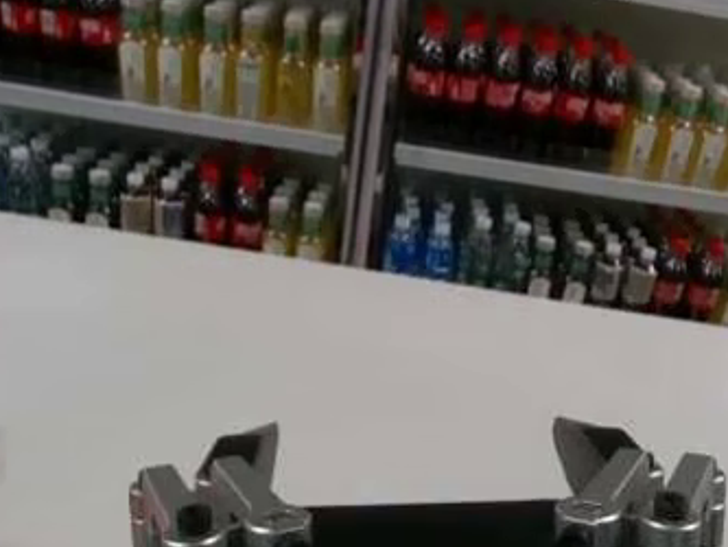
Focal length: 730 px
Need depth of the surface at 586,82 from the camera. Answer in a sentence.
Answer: Its depth is about 4.5 feet.
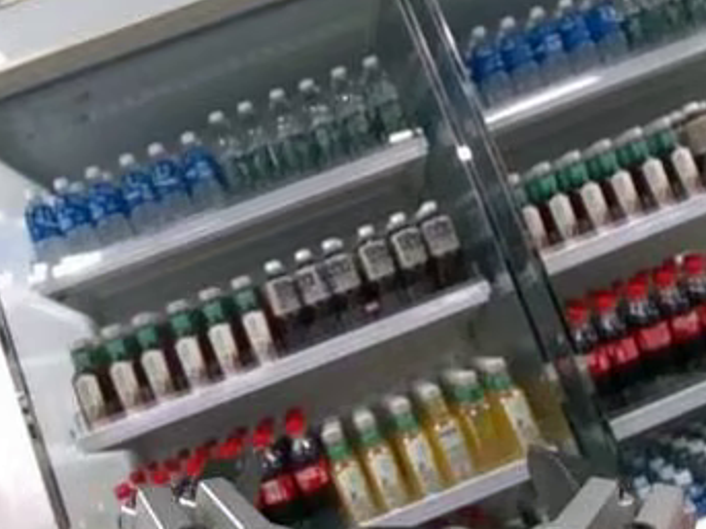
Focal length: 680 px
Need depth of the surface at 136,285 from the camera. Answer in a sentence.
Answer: Its depth is about 5.1 feet.
